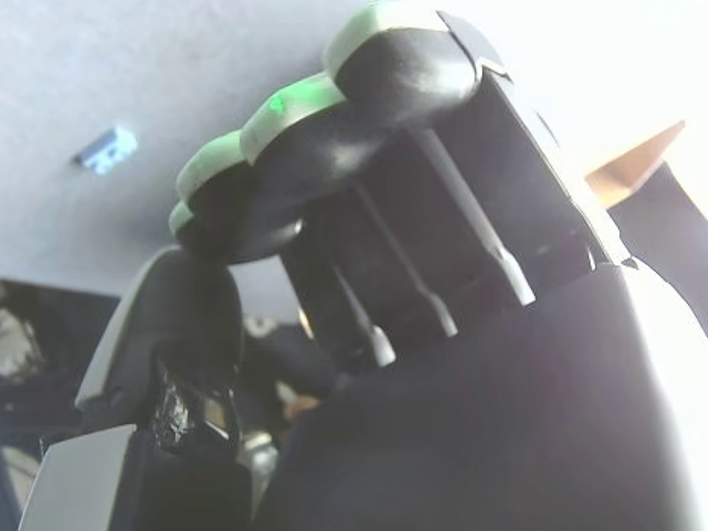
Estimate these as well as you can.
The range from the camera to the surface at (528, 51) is 29.7 centimetres.
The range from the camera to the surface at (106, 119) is 31.7 centimetres.
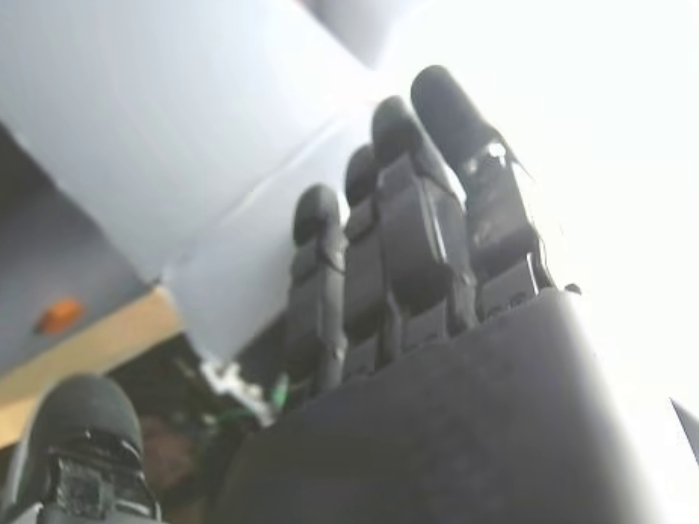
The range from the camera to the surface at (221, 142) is 22.9 centimetres.
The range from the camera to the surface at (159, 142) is 22.8 centimetres.
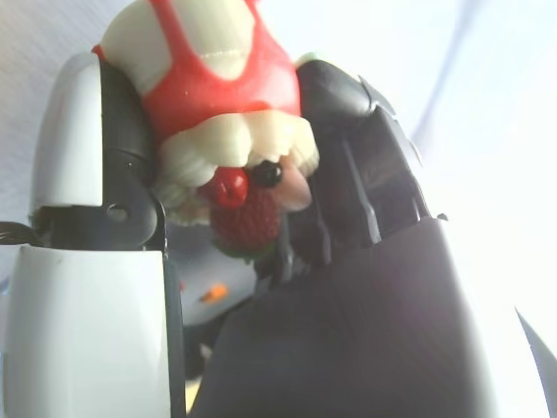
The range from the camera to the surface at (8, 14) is 12.4 centimetres.
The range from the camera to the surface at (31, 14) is 12.9 centimetres.
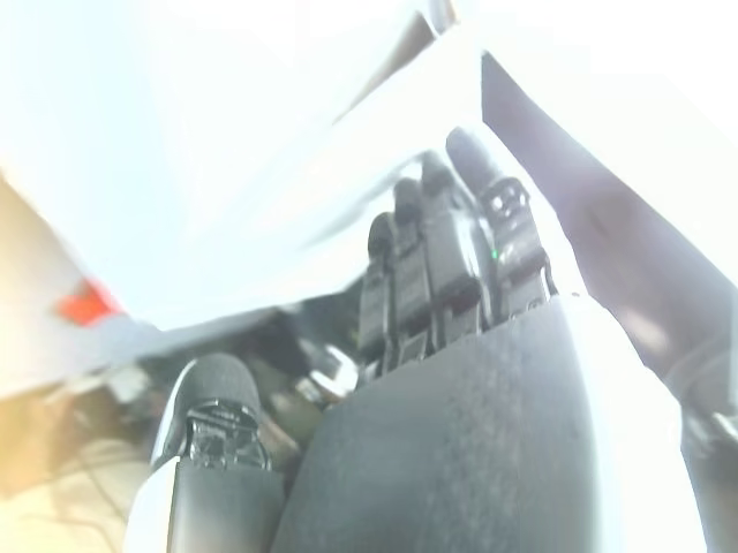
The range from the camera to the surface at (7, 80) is 11.7 centimetres.
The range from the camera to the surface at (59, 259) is 30.0 centimetres.
